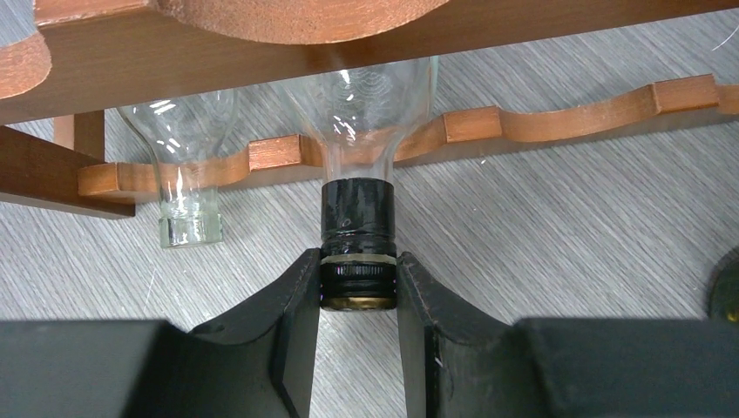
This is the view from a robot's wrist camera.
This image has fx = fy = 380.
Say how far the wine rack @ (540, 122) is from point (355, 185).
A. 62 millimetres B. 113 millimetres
B.

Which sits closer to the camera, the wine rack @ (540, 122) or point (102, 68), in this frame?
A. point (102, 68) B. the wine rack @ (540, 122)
A.

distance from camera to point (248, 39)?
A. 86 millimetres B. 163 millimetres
A.

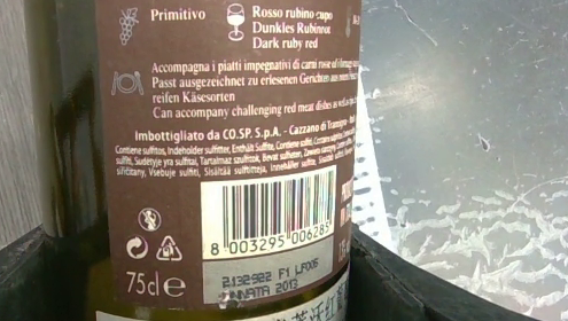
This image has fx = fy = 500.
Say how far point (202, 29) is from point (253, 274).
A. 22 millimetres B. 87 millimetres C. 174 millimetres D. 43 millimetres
D.

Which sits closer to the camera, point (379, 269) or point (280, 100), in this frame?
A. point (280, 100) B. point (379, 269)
A.

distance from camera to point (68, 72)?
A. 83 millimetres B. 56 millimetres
A.

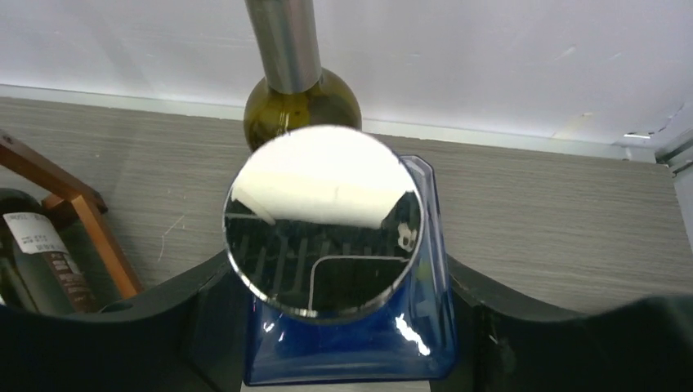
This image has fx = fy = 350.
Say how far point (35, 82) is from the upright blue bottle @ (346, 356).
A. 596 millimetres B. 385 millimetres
A.

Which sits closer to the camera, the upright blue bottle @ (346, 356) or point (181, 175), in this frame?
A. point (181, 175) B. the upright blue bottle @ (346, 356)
B.

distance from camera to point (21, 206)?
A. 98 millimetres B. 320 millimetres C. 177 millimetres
B.

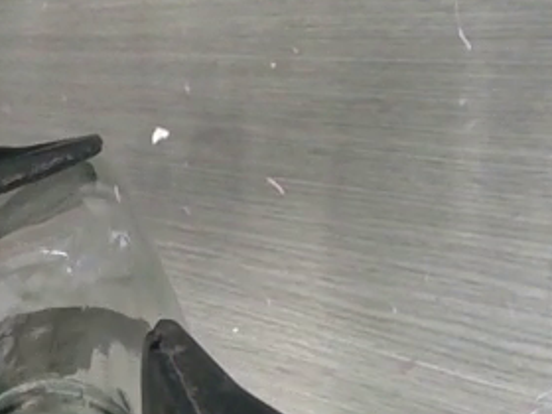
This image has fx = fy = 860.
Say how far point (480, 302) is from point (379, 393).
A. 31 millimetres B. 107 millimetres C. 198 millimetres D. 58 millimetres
D.

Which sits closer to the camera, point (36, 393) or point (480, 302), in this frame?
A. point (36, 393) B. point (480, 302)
A.

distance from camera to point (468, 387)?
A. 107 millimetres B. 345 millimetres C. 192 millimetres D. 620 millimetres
B.

